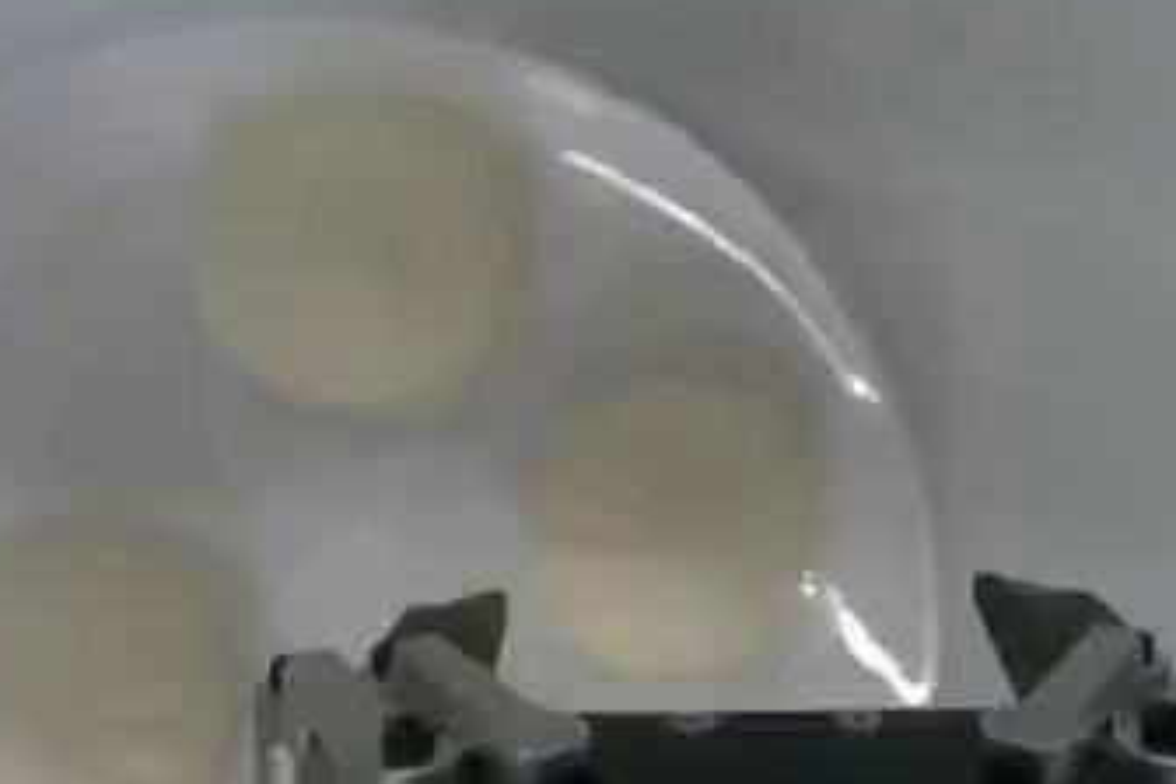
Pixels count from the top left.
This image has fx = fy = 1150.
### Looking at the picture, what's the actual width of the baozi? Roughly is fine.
Measured across, the baozi comes to 0.08m.

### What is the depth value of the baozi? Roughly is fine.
The range from the camera to the baozi is 0.30m.

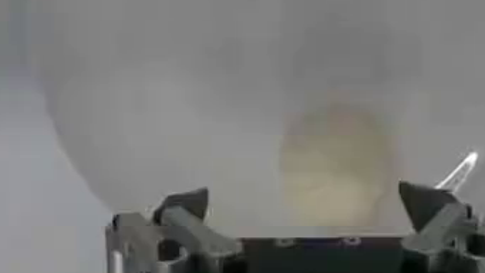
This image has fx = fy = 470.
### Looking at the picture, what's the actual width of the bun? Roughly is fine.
Measured across, the bun comes to 0.08m.

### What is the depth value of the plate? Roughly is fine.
The range from the camera to the plate is 0.29m.

